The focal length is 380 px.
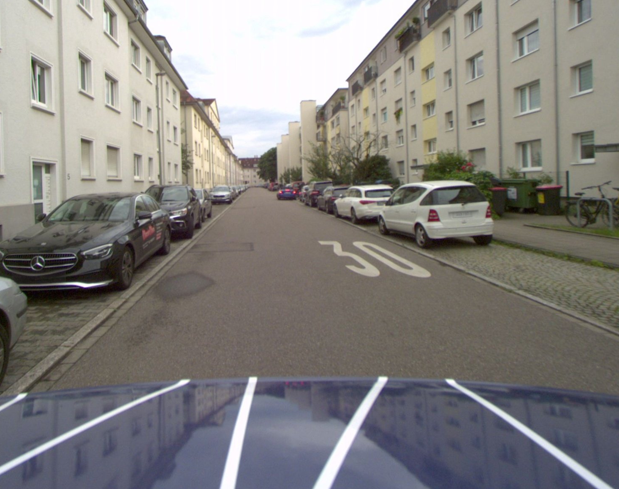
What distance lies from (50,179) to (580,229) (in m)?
15.2

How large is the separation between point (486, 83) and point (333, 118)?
137 feet

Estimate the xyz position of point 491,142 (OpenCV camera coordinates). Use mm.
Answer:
(9740, -5666, 22166)

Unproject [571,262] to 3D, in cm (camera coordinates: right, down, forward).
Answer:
(479, 26, 815)

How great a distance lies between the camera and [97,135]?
532 inches

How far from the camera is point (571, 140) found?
55.9 ft

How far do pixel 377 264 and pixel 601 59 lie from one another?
1365 centimetres

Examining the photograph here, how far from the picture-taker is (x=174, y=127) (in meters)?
28.3

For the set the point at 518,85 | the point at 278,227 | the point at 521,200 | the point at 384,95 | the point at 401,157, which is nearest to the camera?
the point at 278,227

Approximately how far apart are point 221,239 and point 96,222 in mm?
4686

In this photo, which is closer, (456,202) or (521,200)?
(456,202)

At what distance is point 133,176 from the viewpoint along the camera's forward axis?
1854 centimetres

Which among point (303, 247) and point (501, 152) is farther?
point (501, 152)

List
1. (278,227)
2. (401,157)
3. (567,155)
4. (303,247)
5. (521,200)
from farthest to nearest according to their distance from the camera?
1. (401,157)
2. (567,155)
3. (521,200)
4. (278,227)
5. (303,247)

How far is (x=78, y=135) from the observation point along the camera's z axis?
12.0 meters

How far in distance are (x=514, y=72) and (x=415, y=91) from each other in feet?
39.3

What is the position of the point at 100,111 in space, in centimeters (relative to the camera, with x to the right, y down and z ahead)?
(-839, -521, 1375)

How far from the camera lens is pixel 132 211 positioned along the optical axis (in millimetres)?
6572

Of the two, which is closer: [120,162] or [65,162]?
[65,162]

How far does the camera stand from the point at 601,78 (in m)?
15.3

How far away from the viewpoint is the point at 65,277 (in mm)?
4689

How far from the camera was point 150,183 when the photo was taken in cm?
2190

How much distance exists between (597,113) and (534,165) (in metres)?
4.23
